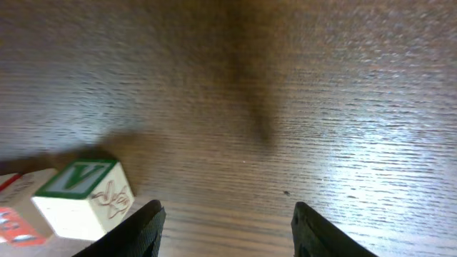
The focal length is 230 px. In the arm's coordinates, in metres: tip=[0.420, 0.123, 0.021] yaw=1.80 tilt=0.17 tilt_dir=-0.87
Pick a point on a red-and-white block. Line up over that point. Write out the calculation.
Red-and-white block: pixel (26, 230)
Going straight down, the gripper lands at: (234, 170)
Gap right in the picture ≈ -0.111 m
Gap up in the picture ≈ -0.034 m
Picture right, in the arm's axes = (cos(yaw), sin(yaw)) = (cos(1.80), sin(1.80)) = (-0.227, 0.974)
Picture up, in the arm's axes = (-sin(yaw), cos(yaw)) = (-0.974, -0.227)
Move = gap right × picture right + gap up × picture up = -0.111 × (-0.227, 0.974) + (-0.034) × (-0.974, -0.227) = (0.058, -0.100) m
Target = tip + move = (0.420, 0.123) + (0.058, -0.100) = (0.478, 0.023) m
Length of the move = √(0.058² + (-0.100)²) = 0.116 m
Lined up already (within 0.02 m)? 0.116 ≥ 0.02, so no
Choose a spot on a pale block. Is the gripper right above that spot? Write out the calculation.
Pale block: pixel (83, 200)
Going straight down, the gripper lands at: (234, 170)
Gap right in the picture ≈ -0.065 m
Gap up in the picture ≈ -0.003 m
Picture right, in the arm's axes = (cos(yaw), sin(yaw)) = (cos(1.80), sin(1.80)) = (-0.227, 0.974)
Picture up, in the arm's axes = (-sin(yaw), cos(yaw)) = (-0.974, -0.227)
Move = gap right × picture right + gap up × picture up = -0.065 × (-0.227, 0.974) + (-0.003) × (-0.974, -0.227) = (0.018, -0.063) m
Target = tip + move = (0.420, 0.123) + (0.018, -0.063) = (0.438, 0.060) m
Length of the move = √(0.018² + (-0.063)²) = 0.066 m
Lined up (within 0.02 m)? 0.066 ≥ 0.02, so no
